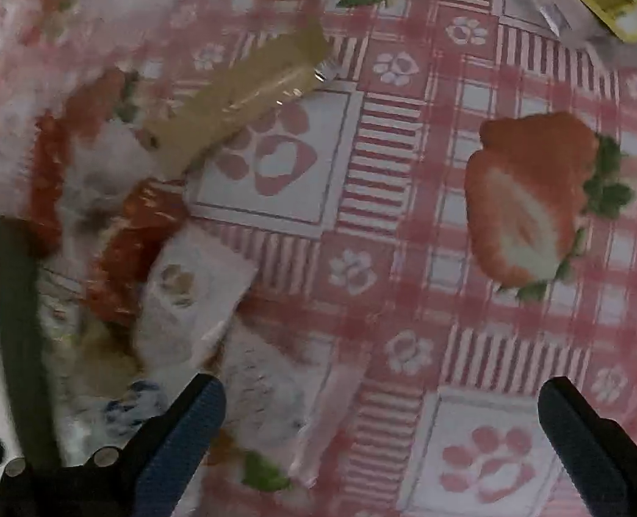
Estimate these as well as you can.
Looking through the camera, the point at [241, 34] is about 22 centimeters away.
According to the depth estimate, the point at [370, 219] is 20 centimeters from the camera.
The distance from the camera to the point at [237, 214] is 21 centimeters.
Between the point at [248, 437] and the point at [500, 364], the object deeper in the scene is the point at [248, 437].
